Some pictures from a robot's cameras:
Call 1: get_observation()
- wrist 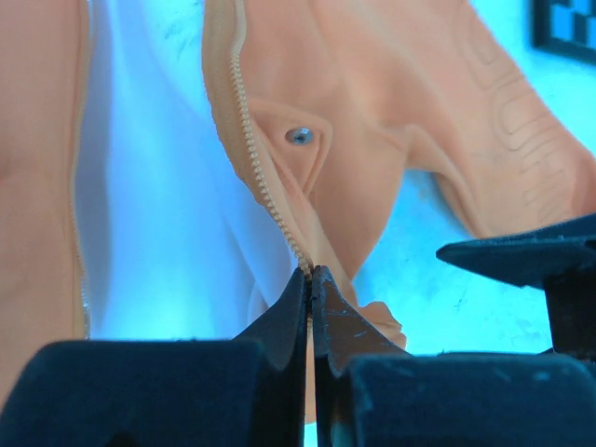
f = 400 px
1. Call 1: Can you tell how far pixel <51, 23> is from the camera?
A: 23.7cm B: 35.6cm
A
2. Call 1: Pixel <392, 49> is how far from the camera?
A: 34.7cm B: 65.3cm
A
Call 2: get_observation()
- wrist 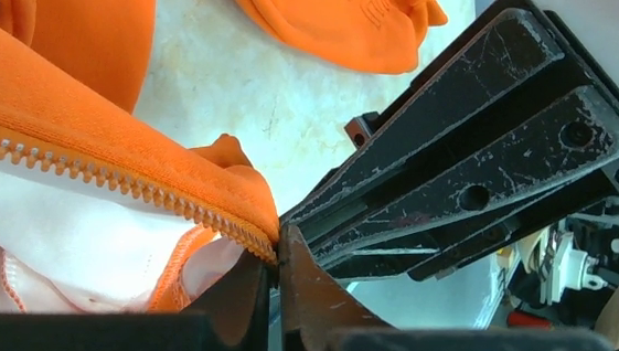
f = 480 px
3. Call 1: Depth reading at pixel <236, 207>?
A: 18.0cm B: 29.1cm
B
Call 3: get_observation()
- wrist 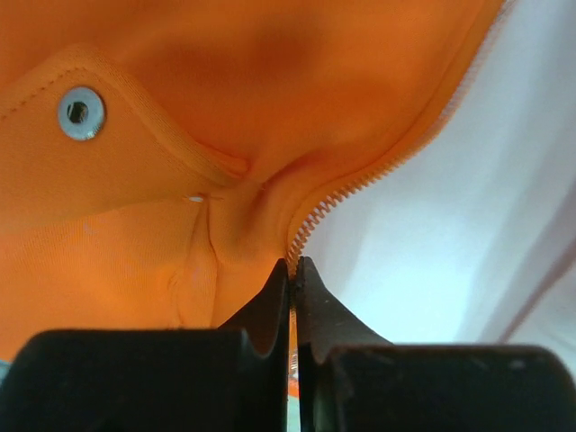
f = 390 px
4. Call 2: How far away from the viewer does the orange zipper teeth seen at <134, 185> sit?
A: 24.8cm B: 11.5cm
B
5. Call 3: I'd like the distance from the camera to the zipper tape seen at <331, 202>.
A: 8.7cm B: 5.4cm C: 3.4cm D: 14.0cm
D
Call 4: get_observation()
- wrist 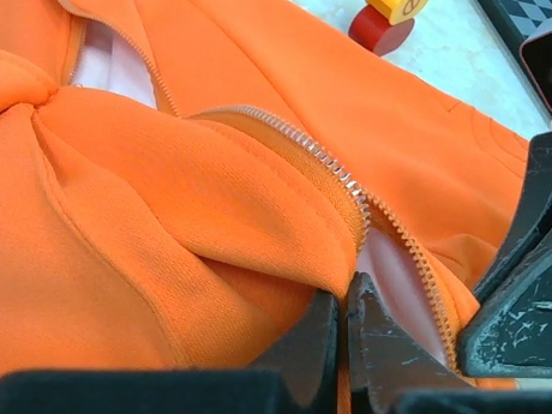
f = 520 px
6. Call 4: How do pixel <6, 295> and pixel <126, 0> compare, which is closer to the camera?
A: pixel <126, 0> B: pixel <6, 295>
B
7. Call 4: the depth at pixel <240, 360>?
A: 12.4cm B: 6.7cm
A
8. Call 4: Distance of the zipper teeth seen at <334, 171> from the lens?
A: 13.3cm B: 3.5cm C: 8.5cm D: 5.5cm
A
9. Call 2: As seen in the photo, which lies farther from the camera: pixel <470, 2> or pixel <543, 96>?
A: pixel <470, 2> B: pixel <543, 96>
A
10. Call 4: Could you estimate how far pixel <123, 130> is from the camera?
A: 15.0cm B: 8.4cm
A
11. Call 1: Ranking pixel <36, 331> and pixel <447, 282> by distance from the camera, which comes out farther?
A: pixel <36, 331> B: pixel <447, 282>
B
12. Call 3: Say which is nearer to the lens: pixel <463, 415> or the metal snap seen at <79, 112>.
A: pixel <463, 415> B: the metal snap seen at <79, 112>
A
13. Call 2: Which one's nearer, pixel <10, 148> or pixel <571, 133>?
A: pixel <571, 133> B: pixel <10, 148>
B
